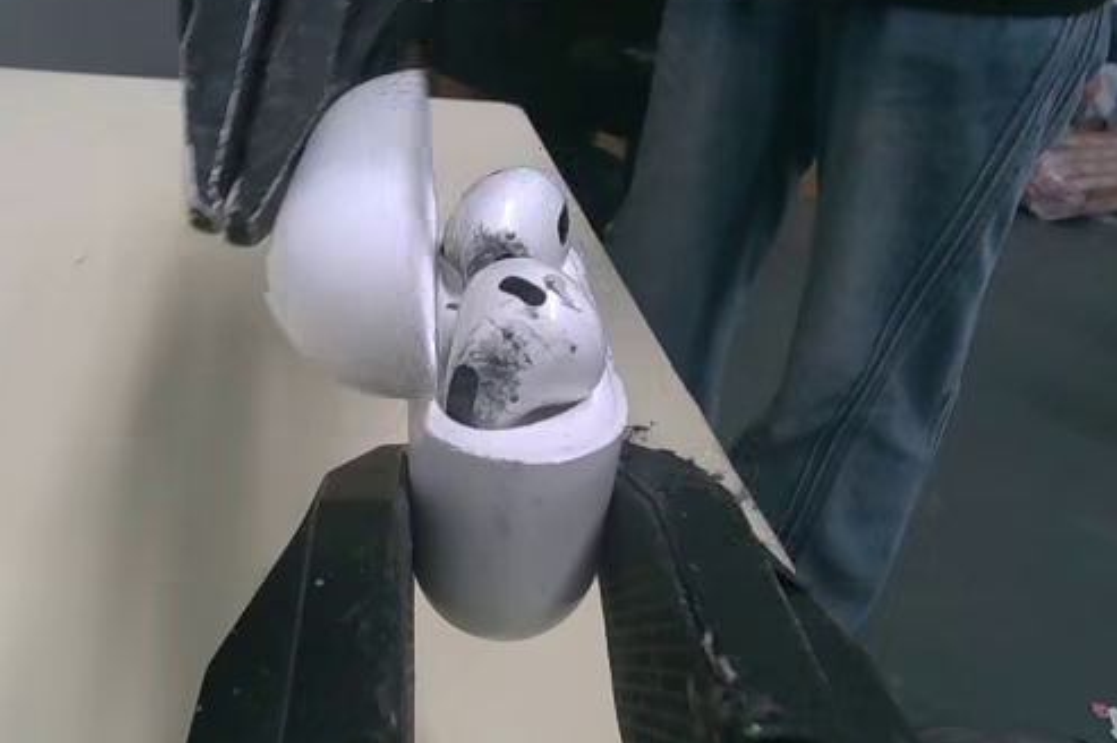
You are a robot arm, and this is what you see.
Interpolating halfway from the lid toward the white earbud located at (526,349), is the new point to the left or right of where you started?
Right
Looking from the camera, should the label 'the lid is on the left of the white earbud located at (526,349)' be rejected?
No
